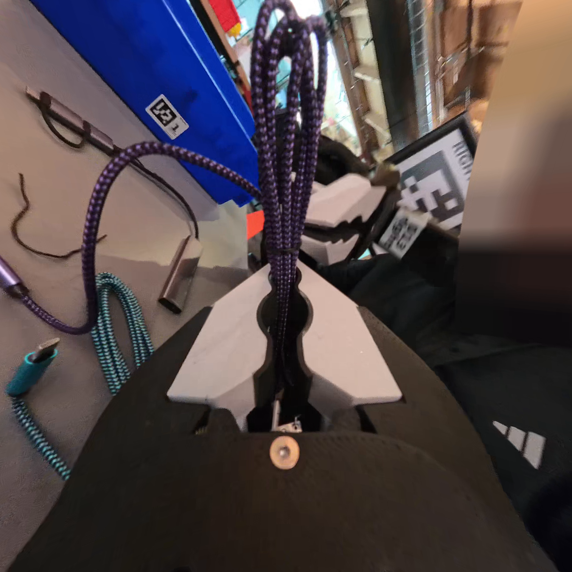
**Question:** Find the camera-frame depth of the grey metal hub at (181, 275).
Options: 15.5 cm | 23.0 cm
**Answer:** 23.0 cm

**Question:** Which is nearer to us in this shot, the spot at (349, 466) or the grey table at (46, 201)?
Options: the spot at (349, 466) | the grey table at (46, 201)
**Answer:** the spot at (349, 466)

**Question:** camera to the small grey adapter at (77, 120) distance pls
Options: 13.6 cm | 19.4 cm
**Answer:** 19.4 cm

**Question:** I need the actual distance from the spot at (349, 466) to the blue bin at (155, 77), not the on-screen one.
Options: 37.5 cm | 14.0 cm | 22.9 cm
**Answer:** 37.5 cm

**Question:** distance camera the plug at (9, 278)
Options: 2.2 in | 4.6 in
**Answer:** 4.6 in

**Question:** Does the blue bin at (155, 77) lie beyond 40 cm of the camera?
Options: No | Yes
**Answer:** No

